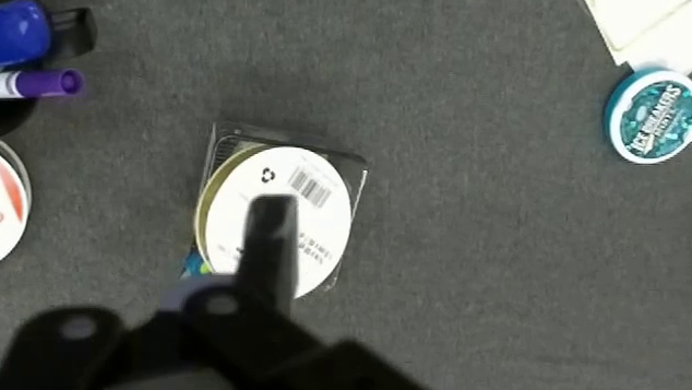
Guess how far the white ribbon spool at pixel (320, 219) is from the lens.
[a] 0.804 metres [b] 0.335 metres [c] 0.519 metres
Answer: c
Please tell me the depth of the point at (436, 26) as seen from the camera.
[a] 0.274 metres [b] 1.224 metres [c] 0.579 metres
Answer: c
How far would I have to move to get from the point at (436, 26) to the white ribbon spool at pixel (320, 219) in a straight line?
[a] 0.172 metres [b] 0.324 metres
Answer: a
For this image, determine the depth of the point at (444, 332).
[a] 0.694 metres [b] 0.973 metres
Answer: a
Would you say the point at (130, 102) is behind the point at (663, 283), depth-wise, from the camera's view?
[a] No [b] Yes
Answer: a
camera to the point at (36, 35) longer than camera to the point at (82, 272)?
[a] No [b] Yes
Answer: a
From the viewpoint of this shot, is the point at (153, 260) under 0.36 metres away?
[a] Yes [b] No
Answer: b
Can you estimate how far the point at (663, 283) is from the point at (444, 332)?
[a] 0.450 metres [b] 0.213 metres
Answer: b
